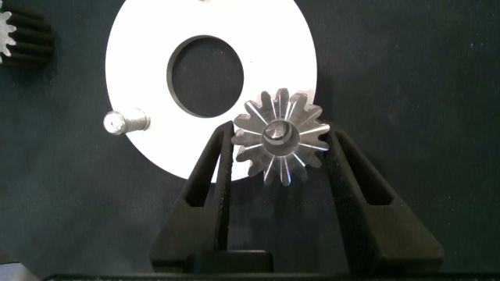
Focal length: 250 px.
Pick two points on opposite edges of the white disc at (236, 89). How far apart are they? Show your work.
True size ≈ 13.5 cm
Edges: (108, 89), (315, 89)
Size in pixels = 315 − 108 = 207 px
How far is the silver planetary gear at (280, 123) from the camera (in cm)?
10.8
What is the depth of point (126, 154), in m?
0.186
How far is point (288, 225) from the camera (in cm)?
17.7
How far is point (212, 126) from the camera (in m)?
0.164
